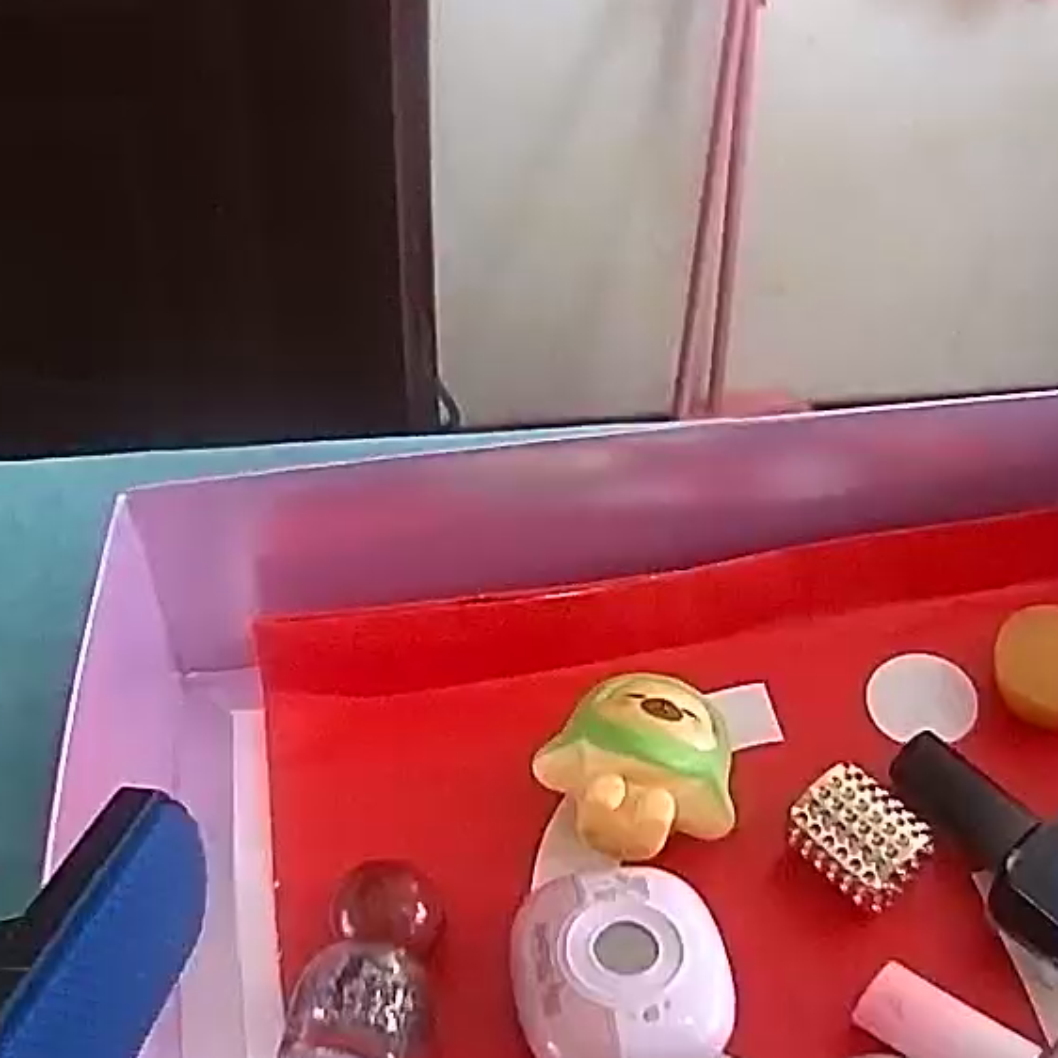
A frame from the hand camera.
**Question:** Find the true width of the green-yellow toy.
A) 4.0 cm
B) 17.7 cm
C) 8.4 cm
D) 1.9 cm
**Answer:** A)

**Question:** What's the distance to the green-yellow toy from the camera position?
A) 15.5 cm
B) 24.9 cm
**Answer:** B)

